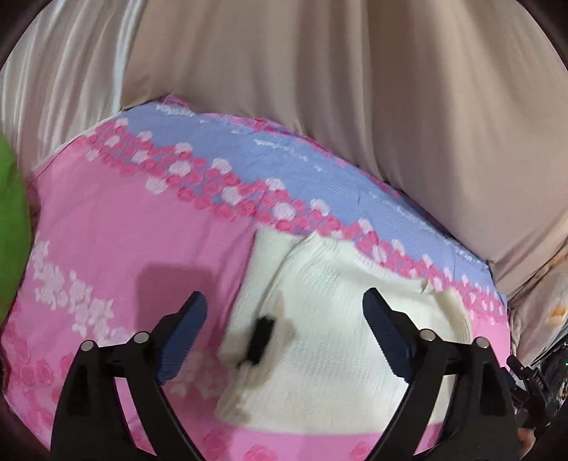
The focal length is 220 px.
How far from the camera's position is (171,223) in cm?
27.7

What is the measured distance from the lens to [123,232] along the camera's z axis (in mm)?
239

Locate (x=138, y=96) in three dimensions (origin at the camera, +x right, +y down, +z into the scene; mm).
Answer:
(-374, -355, 394)

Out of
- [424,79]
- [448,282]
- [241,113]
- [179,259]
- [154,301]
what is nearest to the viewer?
[154,301]

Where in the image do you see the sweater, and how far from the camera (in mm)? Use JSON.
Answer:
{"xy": [330, 330], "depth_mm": 268}

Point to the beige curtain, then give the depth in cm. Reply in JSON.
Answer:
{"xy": [320, 89], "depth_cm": 45.7}

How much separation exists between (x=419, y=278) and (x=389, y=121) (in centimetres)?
37.3

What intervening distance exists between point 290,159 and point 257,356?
40.2cm

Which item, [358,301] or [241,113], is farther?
[241,113]

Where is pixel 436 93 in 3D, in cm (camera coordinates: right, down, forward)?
(31.7, -28.7, 29.5)

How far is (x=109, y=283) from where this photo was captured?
19.5cm

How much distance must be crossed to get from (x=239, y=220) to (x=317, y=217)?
0.470 feet

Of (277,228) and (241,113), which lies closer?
(277,228)

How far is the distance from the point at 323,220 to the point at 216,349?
27.7 centimetres

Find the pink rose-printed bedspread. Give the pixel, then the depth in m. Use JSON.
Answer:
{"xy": [117, 234], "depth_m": 0.234}

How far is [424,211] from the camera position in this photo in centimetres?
60.6

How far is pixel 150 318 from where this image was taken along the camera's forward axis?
197mm

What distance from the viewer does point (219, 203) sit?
329 mm

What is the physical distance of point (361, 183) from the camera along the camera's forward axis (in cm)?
53.7

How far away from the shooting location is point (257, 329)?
22.2 centimetres
